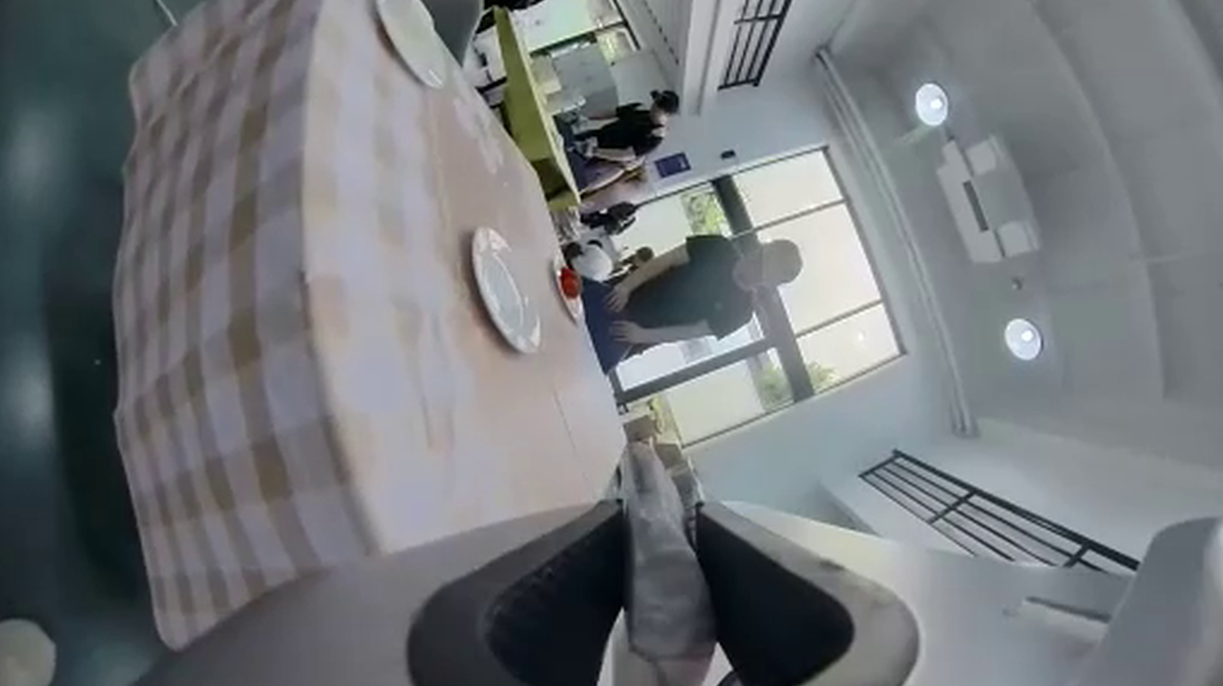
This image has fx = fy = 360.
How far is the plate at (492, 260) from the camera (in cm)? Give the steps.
Actual size ≈ 13.9 cm
Edge pixels: (479, 232), (530, 351)
Apparent size = √((530 − 479)² + (351 − 232)²) = 129 px
Distance = focal length × actual size ÷ apparent size = 360 × 13.9 ÷ 129 = 38.8 cm
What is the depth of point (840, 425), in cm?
440.2
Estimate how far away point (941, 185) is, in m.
3.768
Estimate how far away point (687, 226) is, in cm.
460.4
